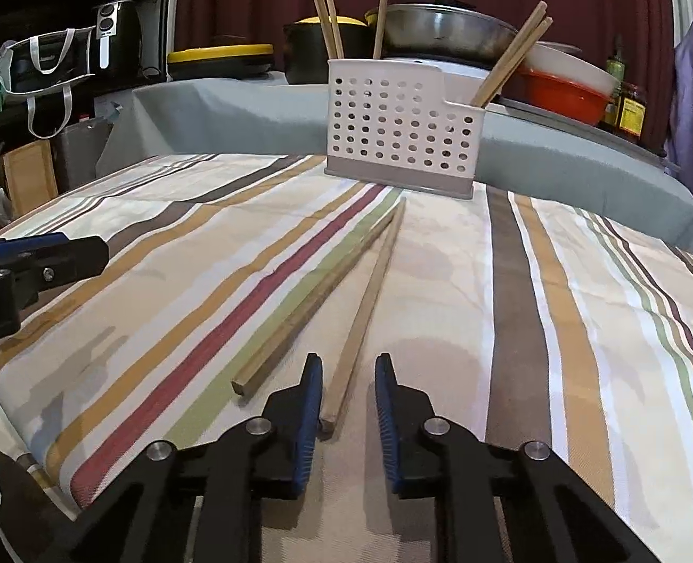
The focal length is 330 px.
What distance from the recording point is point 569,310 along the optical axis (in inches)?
6.94

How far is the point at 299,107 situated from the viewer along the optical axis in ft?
1.745

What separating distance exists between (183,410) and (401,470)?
9.0 centimetres

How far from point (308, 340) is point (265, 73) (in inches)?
35.26

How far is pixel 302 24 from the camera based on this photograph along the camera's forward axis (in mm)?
536

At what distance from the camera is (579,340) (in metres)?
0.152

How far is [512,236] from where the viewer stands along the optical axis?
0.881 feet

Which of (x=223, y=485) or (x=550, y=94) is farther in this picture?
(x=550, y=94)

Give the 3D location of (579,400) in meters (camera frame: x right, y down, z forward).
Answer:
(0.108, 0.056, 0.117)

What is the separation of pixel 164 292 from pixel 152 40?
48.66 inches

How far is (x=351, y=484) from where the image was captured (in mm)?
93

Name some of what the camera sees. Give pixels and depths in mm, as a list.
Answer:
- striped cloth (562, 312): 174 mm
- holder (402, 126): 330 mm

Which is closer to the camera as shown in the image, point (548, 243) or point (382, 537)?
point (382, 537)

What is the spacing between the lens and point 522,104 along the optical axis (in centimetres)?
46.5

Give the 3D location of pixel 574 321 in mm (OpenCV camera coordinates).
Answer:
(141, 25, 166)

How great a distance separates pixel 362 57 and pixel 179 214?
58.1 cm

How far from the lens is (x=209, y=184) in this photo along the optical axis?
359mm

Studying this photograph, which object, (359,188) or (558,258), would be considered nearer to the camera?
(558,258)
